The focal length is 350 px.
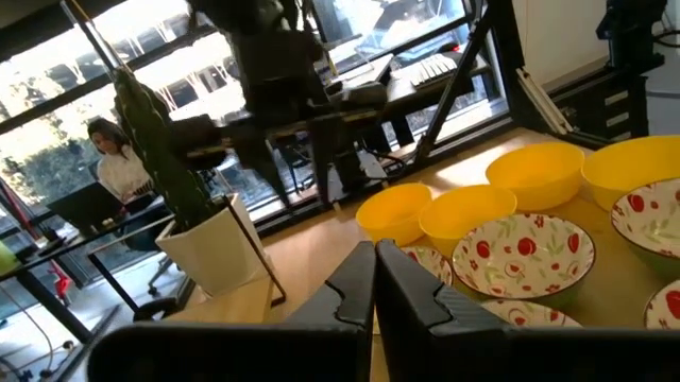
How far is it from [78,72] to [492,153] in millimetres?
3381

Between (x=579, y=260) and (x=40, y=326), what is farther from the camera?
(x=40, y=326)

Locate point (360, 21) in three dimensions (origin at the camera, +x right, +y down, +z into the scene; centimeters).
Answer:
(15.4, -152.7, 302.5)

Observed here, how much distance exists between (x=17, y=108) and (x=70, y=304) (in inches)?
67.67

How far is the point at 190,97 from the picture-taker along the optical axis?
2984mm

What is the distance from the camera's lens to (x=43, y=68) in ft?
8.989

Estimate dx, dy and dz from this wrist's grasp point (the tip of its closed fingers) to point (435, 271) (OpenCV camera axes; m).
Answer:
(0.102, 0.075, 0.309)

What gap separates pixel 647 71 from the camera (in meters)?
0.670

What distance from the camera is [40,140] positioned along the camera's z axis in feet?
9.568

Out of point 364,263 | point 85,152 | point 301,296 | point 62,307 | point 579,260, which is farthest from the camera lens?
point 85,152

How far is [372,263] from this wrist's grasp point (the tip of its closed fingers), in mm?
26

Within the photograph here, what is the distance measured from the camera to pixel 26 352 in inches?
93.47

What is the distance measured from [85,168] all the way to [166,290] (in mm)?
1411

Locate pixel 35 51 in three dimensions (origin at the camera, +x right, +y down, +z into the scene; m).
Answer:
(-2.430, -1.130, 2.691)

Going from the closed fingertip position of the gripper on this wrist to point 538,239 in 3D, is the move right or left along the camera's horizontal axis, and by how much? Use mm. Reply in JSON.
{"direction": "right", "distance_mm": 184}

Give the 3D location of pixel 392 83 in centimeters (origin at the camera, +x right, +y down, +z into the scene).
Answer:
(18.3, -41.3, 127.6)

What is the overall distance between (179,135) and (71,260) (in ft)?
12.069

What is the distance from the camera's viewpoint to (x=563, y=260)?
31.9cm

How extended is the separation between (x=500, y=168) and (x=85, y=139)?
3.510 meters

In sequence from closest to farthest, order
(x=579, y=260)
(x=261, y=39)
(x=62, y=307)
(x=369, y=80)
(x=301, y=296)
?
1. (x=261, y=39)
2. (x=579, y=260)
3. (x=301, y=296)
4. (x=369, y=80)
5. (x=62, y=307)

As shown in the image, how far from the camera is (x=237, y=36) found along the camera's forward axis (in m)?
0.256

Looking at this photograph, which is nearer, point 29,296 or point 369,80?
point 369,80

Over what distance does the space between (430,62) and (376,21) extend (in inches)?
81.30

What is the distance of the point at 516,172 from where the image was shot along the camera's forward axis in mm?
494

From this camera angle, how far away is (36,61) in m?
2.716

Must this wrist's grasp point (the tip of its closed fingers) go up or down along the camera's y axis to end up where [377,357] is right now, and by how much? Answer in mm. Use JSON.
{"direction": "down", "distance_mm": 143}
